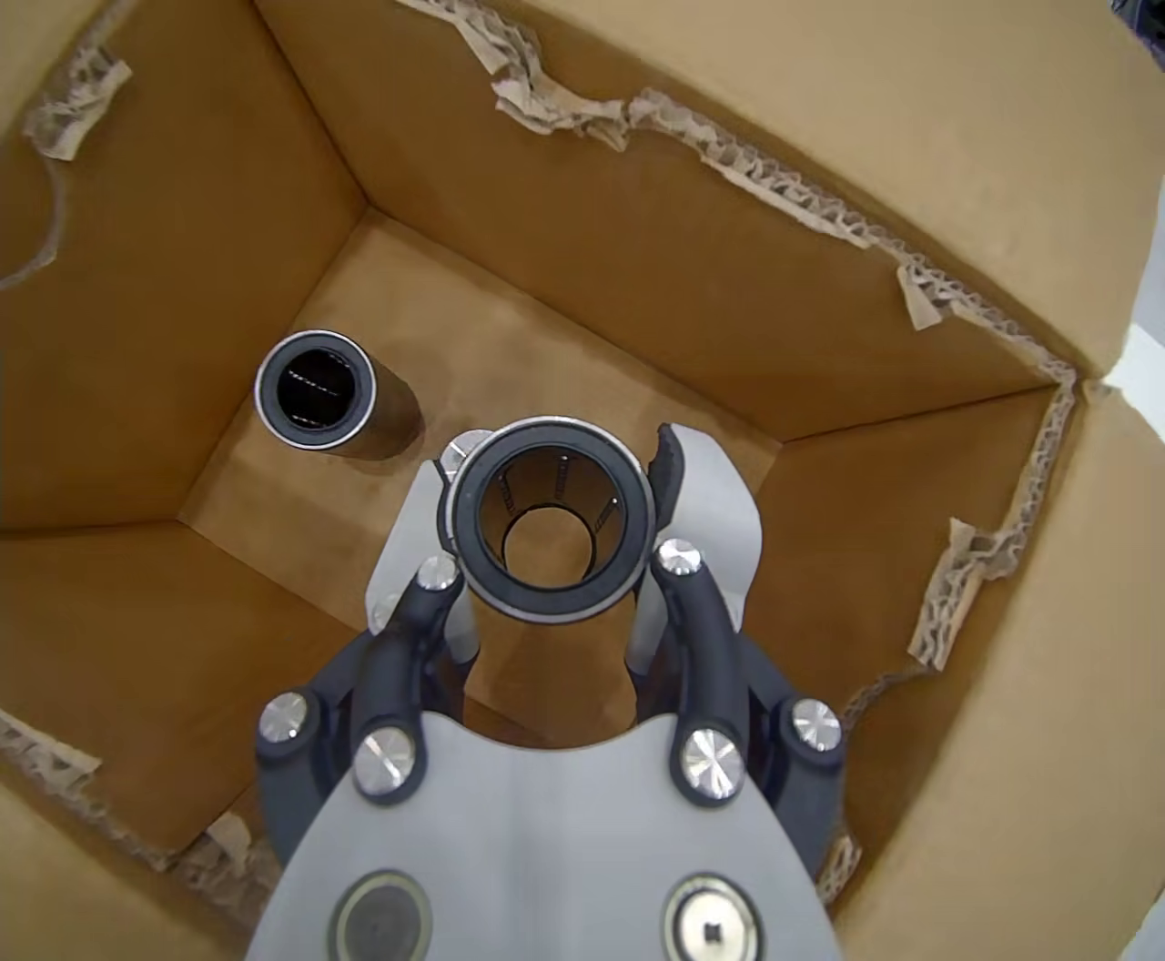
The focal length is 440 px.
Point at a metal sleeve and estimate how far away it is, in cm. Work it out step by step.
Position in the image: (635, 521)
Edges: (512, 423), (586, 619)
Size in the image = √((586 - 512)² + (619 - 423)²) = 210 px
True size ≈ 4.9 cm
Depth = focal length × true size / size in the image = 440 × 4.9 / 210 = 10.3 cm
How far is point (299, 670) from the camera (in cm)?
18.4
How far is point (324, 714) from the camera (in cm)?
7.1
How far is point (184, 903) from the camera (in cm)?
8.7
